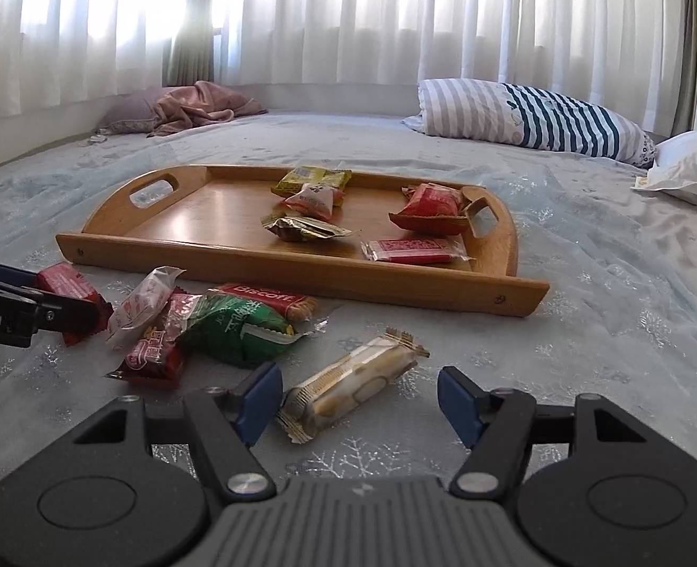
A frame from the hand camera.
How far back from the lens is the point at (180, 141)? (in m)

0.888 meters

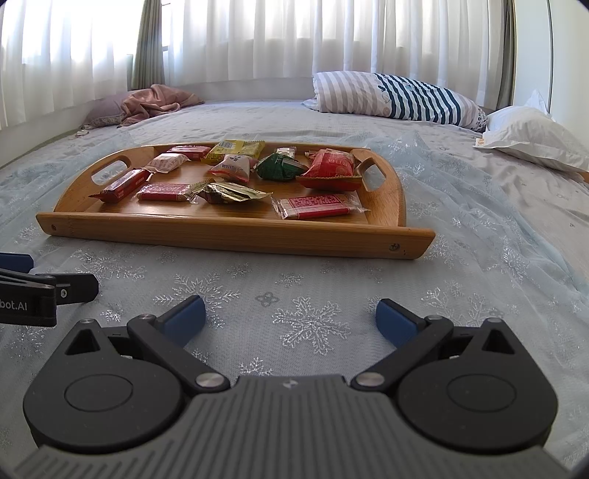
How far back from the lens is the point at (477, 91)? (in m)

1.284 meters

